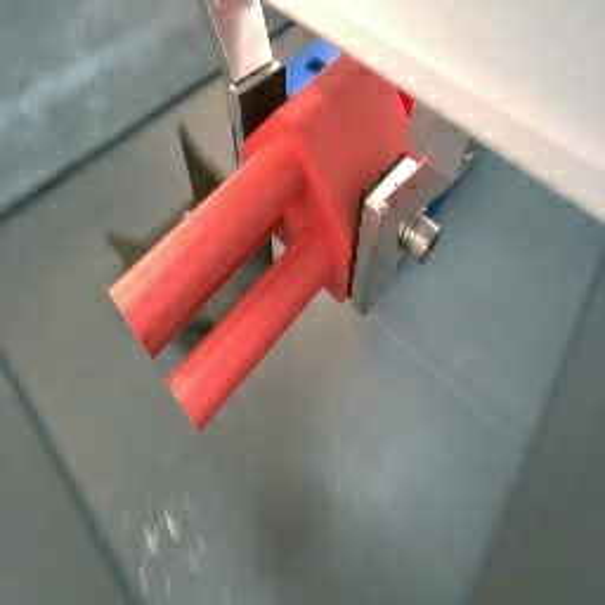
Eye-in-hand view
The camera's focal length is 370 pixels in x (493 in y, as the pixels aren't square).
[request] Do you think the spot at (428, 34) or the spot at (204, 192) is closer to the camera?
[reply] the spot at (428, 34)
[request] Identify whichever of the spot at (558, 119) and the spot at (540, 440) lies farther from the camera.
[reply] the spot at (540, 440)
[request] What is the depth value of the spot at (291, 329) in centimeters?
[reply] about 34.0 cm
[request] Which is nearer in depth, the spot at (542, 454) or the spot at (38, 339)?
[reply] the spot at (542, 454)
[request] Next, the distance between the spot at (540, 440) and the spot at (38, 339). Answer in centimeters.
[reply] about 43.4 cm
